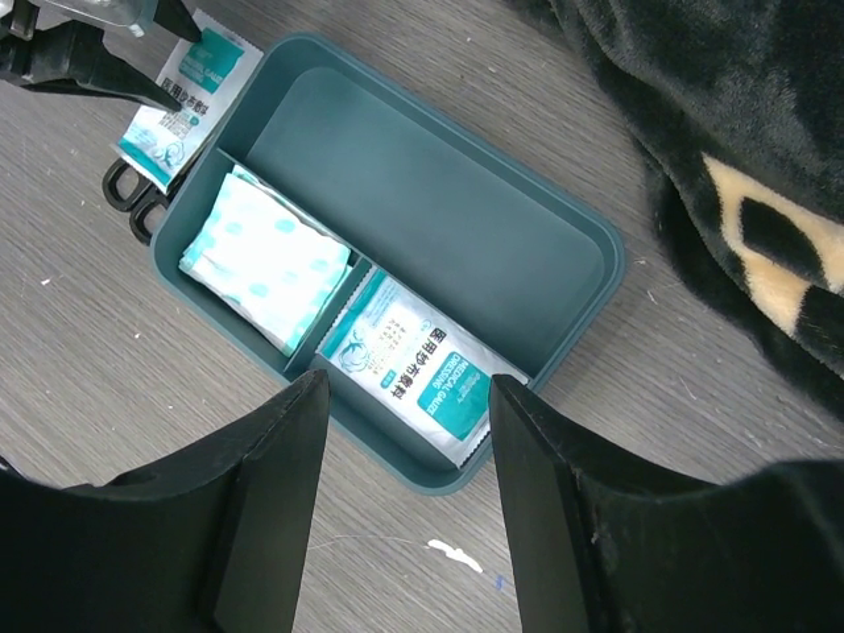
Ignoring sideways offset, the blue-and-white pack at column 405, row 352 is ahead of the fingertips along the gripper's axis by 8 centimeters.
In the gripper's forward direction, the gap from the tips to the tray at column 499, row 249 measures 12 centimeters.
Along the gripper's pointing direction, the scissors lie ahead of the fingertips by 18 centimeters.
The left/right gap between the gripper fingers and the tray measures 5 centimeters to the right.
